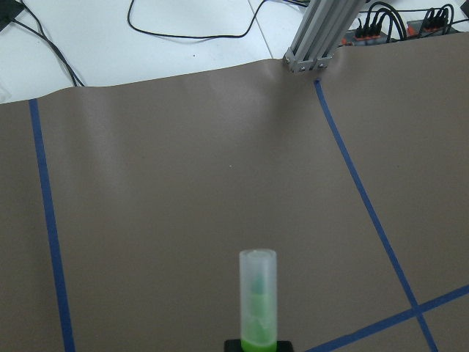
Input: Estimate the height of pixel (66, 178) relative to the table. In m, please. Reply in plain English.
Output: It's 0.000 metres up.
